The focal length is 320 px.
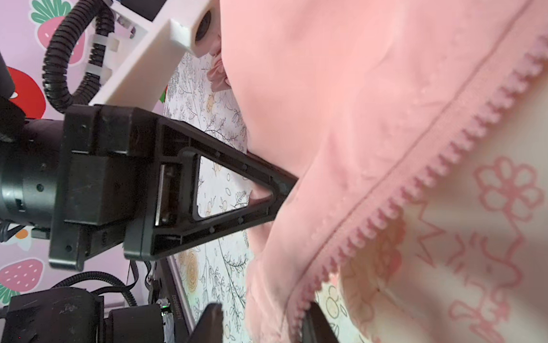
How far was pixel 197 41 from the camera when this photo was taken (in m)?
0.168

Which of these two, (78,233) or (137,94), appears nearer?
(78,233)

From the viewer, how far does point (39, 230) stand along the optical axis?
0.561ft

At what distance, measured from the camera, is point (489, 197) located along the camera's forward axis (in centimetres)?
8.7

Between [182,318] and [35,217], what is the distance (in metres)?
0.223

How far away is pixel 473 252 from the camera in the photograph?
9.6cm

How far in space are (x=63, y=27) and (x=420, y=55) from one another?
0.528 ft

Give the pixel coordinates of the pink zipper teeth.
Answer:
(504, 90)

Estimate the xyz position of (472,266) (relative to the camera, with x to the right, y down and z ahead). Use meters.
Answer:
(0.056, 0.024, 0.097)

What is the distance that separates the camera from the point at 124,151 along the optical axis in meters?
0.133

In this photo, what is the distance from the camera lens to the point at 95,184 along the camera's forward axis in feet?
0.422

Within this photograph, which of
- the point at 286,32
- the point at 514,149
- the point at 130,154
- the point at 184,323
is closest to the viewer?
the point at 514,149

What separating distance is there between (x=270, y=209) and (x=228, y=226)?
0.075ft

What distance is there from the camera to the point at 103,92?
0.153 meters

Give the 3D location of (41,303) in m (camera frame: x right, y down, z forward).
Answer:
(-0.214, 0.112, 0.302)

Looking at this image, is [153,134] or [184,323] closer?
[153,134]

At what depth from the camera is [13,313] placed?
290 mm

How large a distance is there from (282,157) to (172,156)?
0.055 m
